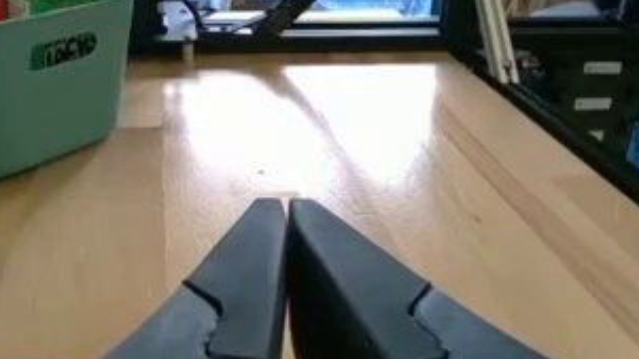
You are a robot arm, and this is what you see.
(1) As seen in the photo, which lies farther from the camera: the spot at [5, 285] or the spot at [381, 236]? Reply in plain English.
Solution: Comparing how far the spot at [5, 285] and the spot at [381, 236] are from the camera, the farther is the spot at [381, 236].
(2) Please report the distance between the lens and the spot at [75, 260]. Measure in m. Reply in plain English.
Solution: The spot at [75, 260] sits 0.390 metres from the camera.
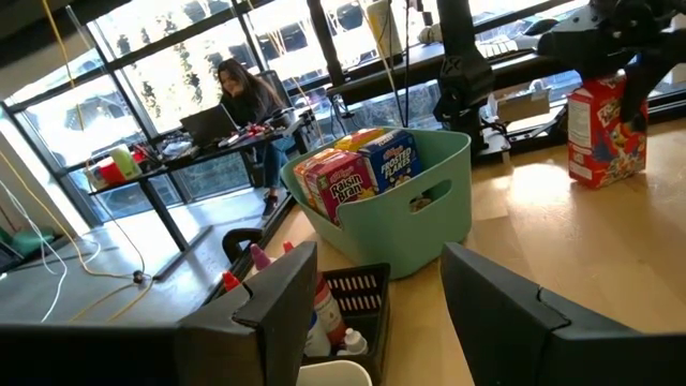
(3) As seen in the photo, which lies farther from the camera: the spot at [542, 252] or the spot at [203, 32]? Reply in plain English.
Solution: Comparing how far the spot at [542, 252] and the spot at [203, 32] are from the camera, the farther is the spot at [203, 32].
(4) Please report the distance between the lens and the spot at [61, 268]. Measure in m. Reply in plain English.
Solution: The spot at [61, 268] sits 3.534 metres from the camera.
